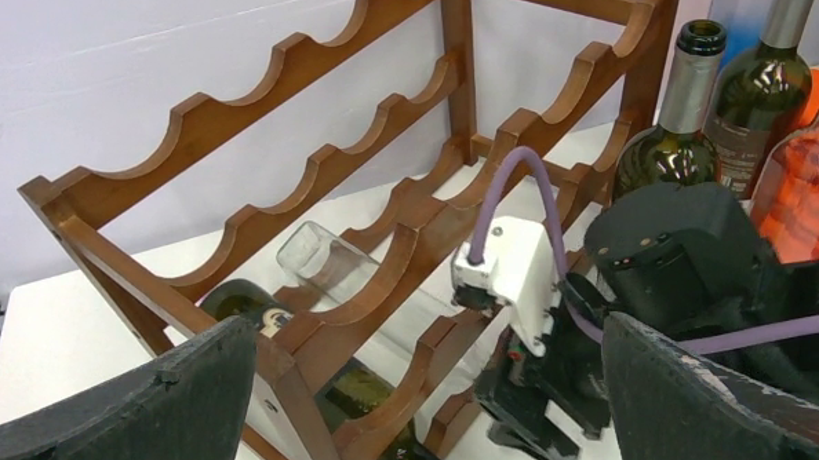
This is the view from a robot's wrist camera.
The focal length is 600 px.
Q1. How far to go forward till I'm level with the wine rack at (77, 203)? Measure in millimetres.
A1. About 180 mm.

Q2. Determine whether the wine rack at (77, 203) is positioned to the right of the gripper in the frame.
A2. No.

